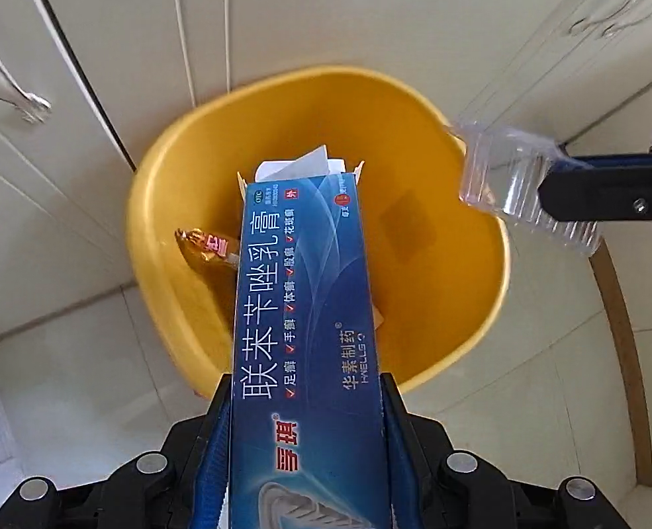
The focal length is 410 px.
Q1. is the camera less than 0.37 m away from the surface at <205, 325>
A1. yes

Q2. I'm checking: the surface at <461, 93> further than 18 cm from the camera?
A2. yes

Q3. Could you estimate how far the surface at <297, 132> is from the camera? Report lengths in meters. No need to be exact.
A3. about 0.31 m

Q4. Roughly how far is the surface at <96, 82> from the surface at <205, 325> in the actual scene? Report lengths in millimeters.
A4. about 170 mm

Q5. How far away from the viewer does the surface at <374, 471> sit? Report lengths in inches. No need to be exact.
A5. about 3 in

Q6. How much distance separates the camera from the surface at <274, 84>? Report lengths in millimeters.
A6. about 245 mm

